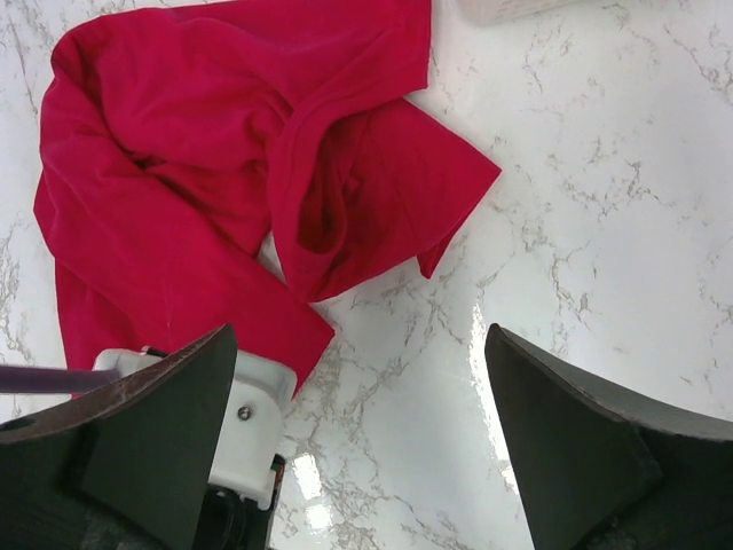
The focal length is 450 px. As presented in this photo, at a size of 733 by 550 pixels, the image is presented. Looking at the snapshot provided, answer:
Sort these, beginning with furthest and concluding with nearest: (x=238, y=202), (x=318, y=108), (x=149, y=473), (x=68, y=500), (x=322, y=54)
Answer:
(x=238, y=202) > (x=322, y=54) > (x=318, y=108) > (x=149, y=473) > (x=68, y=500)

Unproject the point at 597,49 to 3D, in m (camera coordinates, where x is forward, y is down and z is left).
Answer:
(0.306, -0.156, -0.161)

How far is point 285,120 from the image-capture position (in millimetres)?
296

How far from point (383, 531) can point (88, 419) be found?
30.4cm

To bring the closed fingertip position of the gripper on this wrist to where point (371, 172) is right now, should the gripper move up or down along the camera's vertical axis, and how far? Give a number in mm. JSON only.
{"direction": "up", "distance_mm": 91}

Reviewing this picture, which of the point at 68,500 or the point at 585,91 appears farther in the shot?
the point at 585,91

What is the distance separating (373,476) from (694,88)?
13.68 inches

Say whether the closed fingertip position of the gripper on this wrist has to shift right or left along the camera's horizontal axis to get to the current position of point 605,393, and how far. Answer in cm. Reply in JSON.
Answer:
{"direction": "right", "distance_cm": 5.0}

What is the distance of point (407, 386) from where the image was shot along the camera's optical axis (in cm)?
32.3

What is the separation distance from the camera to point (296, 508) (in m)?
0.334

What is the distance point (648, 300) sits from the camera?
0.986 ft

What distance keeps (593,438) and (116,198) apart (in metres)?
0.336

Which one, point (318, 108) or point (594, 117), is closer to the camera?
point (318, 108)

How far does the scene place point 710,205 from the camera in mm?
296

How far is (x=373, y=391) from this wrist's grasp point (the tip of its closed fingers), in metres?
0.188

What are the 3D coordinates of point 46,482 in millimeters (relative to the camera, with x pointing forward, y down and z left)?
(61, 29, 44)

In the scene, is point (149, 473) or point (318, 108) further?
point (318, 108)

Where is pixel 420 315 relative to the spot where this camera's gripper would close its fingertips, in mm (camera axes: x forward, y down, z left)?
(172, 8, -42)

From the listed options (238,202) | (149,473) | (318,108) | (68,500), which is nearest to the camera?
(68,500)

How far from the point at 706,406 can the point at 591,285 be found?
108 millimetres

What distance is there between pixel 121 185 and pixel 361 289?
0.616 ft

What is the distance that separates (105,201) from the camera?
1.050 ft

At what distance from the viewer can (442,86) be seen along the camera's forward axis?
32.0 cm

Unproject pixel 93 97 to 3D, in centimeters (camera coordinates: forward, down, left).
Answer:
(33.0, -13.3, 20.2)

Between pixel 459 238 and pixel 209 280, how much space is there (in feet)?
0.613

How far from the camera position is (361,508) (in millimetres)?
327

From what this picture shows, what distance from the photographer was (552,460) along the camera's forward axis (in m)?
0.098
